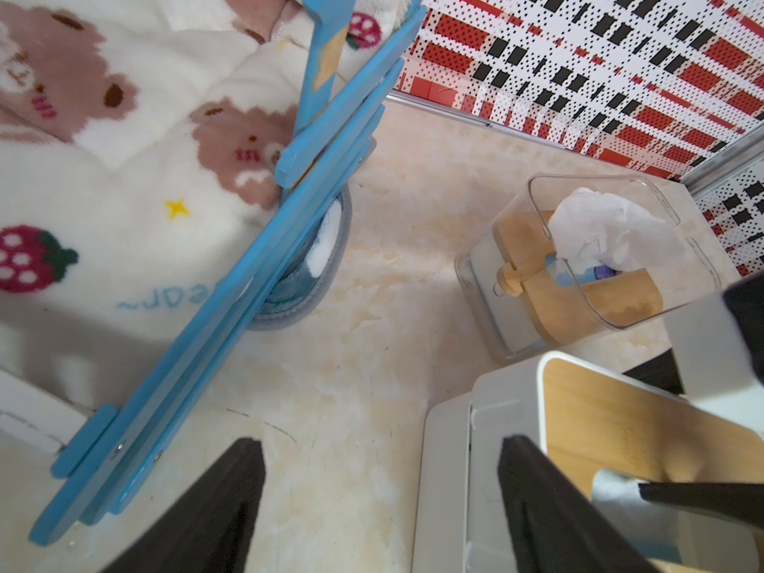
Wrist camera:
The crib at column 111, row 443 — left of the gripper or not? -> yes
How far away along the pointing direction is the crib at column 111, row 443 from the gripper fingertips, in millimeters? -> approximately 11 millimeters
